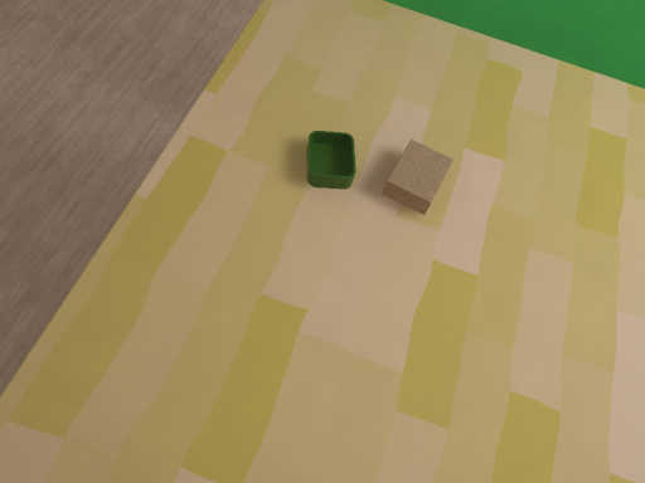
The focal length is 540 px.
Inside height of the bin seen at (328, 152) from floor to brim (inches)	0.8 inches
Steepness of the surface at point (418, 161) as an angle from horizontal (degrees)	0°
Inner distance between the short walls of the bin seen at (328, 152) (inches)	2.7 inches
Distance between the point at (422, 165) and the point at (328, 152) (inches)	4.9 inches
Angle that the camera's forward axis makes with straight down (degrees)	30°
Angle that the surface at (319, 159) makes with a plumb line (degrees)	90°
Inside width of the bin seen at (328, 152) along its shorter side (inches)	2.1 inches
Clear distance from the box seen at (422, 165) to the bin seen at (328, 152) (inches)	1.6 inches
